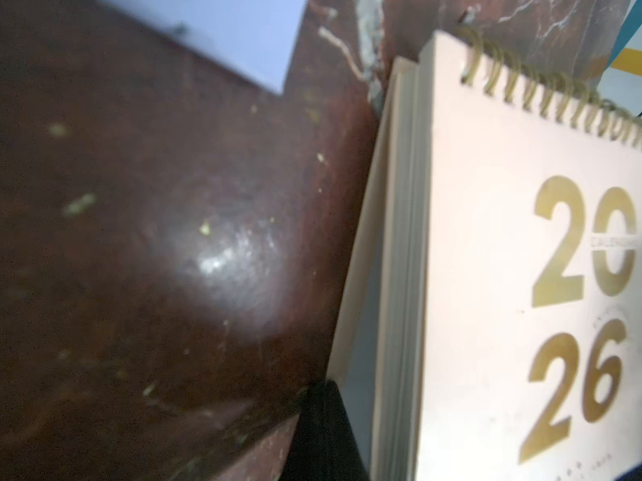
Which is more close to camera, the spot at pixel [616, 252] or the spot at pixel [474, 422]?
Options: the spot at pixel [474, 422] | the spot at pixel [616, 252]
the spot at pixel [474, 422]
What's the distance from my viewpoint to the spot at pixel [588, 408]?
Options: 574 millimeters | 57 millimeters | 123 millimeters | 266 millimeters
123 millimeters
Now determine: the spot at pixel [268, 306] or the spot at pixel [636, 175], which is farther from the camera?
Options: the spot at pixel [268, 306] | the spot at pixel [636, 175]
the spot at pixel [636, 175]
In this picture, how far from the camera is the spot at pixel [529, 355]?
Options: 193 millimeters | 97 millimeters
97 millimeters
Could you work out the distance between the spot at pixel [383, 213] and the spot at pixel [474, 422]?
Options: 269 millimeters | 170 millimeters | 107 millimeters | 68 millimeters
68 millimeters
